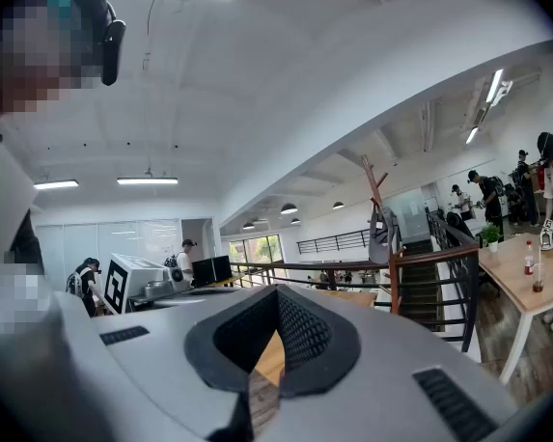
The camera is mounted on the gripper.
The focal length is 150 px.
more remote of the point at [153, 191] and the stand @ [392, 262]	the point at [153, 191]
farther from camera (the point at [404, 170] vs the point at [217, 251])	the point at [404, 170]
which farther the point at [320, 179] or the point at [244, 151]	the point at [320, 179]
